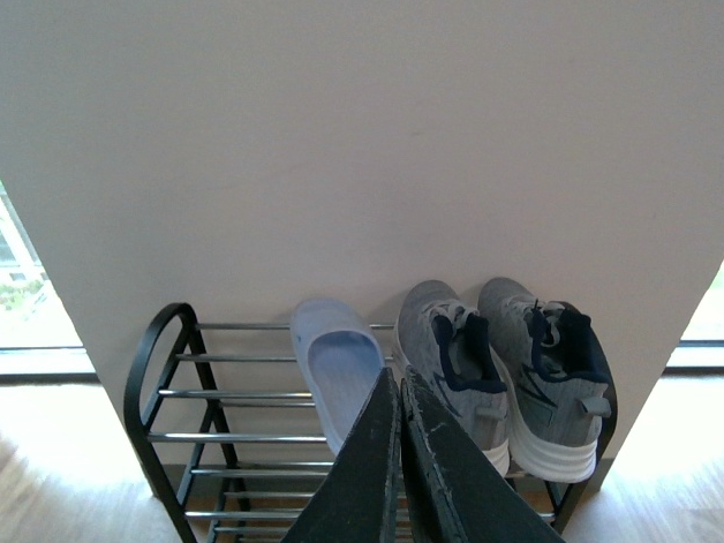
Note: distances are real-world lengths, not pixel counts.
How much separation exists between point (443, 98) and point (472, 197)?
0.400 ft

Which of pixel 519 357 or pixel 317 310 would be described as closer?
pixel 519 357

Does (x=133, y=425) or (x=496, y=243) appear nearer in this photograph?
(x=133, y=425)

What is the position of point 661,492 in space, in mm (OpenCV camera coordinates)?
(647, 479, 976)

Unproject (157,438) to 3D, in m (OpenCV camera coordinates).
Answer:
(-0.212, 0.174, 0.471)

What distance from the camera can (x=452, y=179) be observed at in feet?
1.737

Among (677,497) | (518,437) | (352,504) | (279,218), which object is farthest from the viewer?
(677,497)

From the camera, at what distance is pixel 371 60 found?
454mm

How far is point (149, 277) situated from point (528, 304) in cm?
47.4

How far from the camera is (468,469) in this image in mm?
68

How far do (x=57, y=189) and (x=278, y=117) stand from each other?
0.281 metres

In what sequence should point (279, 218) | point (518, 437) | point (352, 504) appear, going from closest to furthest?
point (352, 504)
point (518, 437)
point (279, 218)

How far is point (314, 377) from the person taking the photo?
490 millimetres

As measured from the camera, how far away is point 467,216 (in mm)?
556

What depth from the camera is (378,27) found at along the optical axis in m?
0.438

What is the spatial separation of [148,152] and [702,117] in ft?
1.987

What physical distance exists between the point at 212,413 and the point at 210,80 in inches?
18.89

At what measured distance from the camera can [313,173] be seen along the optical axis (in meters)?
0.522

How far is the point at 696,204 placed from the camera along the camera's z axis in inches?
21.71

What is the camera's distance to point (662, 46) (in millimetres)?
453

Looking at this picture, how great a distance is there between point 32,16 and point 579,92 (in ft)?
1.771

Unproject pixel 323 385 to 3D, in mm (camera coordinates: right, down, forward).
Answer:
(-41, 122, 490)

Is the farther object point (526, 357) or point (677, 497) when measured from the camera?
point (677, 497)
